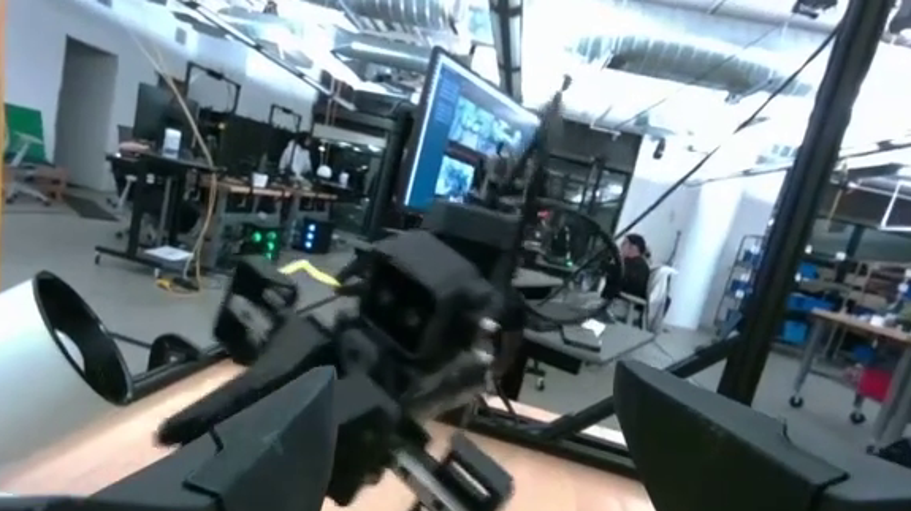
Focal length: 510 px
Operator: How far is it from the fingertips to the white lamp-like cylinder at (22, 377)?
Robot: Approx. 12 in.
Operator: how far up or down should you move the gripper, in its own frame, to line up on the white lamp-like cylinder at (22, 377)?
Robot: Down: 4 in.
